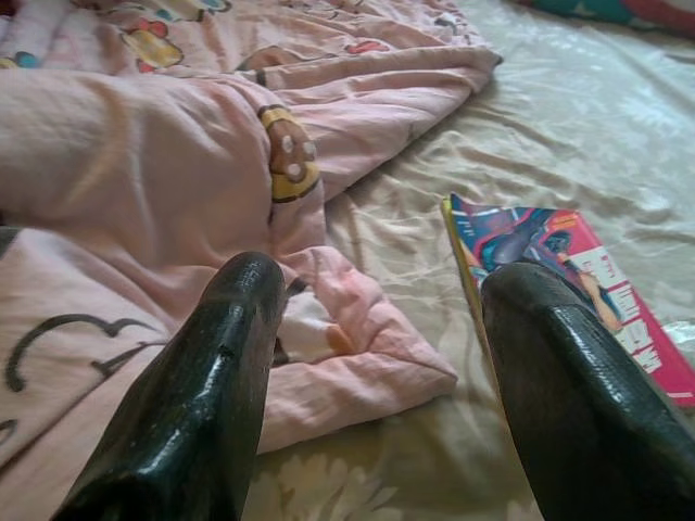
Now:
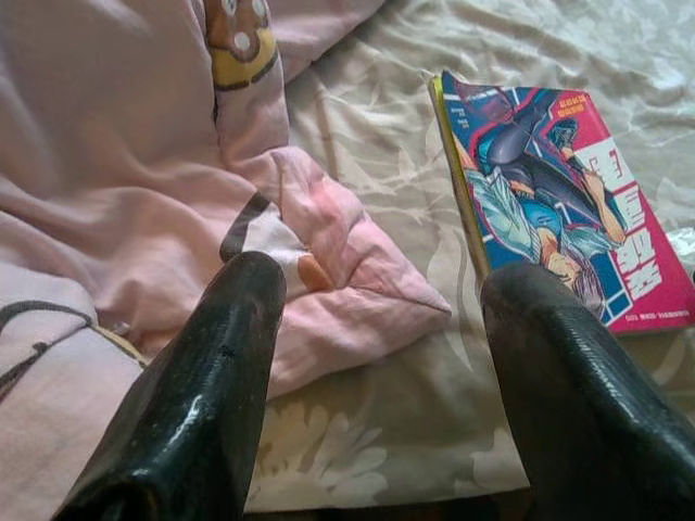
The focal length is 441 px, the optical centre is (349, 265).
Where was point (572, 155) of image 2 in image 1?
[568, 259]
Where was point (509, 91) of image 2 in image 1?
[509, 210]
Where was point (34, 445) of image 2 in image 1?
hidden
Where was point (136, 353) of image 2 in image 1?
hidden
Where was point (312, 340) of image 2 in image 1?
[335, 391]
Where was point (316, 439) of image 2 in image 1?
[336, 490]
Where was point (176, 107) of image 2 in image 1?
[243, 212]
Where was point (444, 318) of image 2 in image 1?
[451, 382]
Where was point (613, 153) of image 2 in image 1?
[604, 258]
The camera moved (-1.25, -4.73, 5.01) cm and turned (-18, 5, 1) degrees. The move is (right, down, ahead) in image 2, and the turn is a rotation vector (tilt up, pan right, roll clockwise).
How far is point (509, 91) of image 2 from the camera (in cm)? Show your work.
Match in image 1: (509, 210)
Lens distortion: small
With the camera's turn undone = (509, 210) rotated by (18, -5, -1) degrees = (477, 59)
Disparity in x = 477 - 509 = -32 px
Pixels from centre = 477 - 349 = 128 px
Depth = (focal length * move right - pixels from centre * move ahead) / disparity = (441 * (-1.25) - 128 * 5.01) / (-32) = (-551.25 - 641.28) / (-32) = -1192.53 / (-32) = 37.3 cm
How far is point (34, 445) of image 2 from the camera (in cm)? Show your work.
Match in image 1: hidden, so can't triangulate
Depth ~ 12.1 cm
